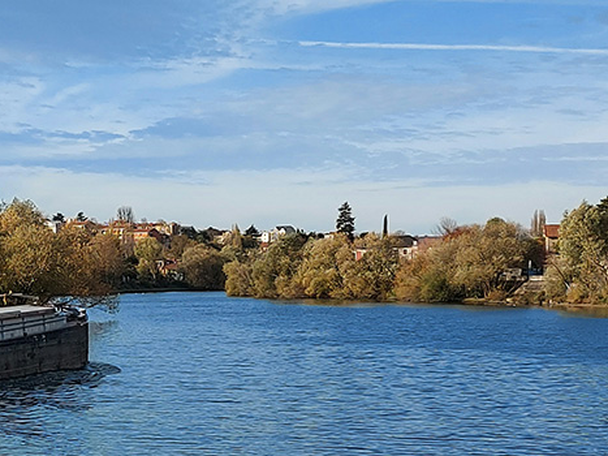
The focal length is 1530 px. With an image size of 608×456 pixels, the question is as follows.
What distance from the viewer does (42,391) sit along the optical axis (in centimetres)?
3912

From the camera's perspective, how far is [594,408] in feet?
118

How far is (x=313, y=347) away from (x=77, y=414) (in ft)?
75.6

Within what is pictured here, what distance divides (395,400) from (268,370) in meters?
8.93

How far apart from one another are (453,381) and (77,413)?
12254 millimetres

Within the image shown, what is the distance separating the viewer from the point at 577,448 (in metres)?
29.0

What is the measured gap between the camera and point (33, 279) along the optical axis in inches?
2389

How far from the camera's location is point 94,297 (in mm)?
78012

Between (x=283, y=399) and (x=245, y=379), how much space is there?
529 centimetres

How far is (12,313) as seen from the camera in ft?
142

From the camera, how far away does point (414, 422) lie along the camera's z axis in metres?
32.7

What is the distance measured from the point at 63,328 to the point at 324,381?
26.4ft

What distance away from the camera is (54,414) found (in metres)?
33.9

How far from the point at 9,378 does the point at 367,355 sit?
15.1 meters

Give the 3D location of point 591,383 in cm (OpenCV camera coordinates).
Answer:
(746, 411, 4206)

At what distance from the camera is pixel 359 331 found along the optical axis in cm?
6732

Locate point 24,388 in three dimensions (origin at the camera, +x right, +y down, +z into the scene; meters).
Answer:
(-7.34, 4.22, 39.57)

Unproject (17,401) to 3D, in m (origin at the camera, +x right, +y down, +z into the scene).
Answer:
(-6.92, 4.21, 36.47)
